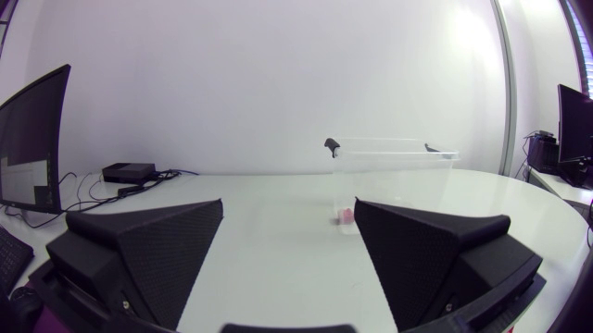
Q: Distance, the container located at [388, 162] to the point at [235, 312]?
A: roughly 33.6 cm
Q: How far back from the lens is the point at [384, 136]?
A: roughly 80.5 cm
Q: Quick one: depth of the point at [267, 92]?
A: roughly 75.1 cm
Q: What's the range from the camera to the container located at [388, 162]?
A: roughly 33.7 cm
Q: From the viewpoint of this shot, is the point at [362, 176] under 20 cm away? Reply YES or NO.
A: NO
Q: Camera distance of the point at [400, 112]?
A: roughly 78.7 cm
